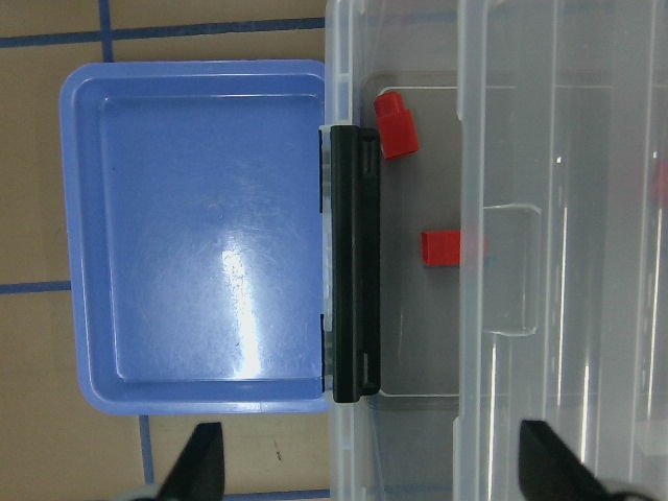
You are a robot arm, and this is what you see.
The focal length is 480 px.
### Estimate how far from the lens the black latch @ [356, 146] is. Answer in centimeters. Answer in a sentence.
The black latch @ [356, 146] has a depth from the camera of 30.3 cm.

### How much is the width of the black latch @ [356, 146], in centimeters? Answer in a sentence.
Measured across, the black latch @ [356, 146] comes to 3.2 cm.

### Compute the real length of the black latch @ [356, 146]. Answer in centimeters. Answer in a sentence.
The physical length of the black latch @ [356, 146] comes to roughly 17.7 cm.

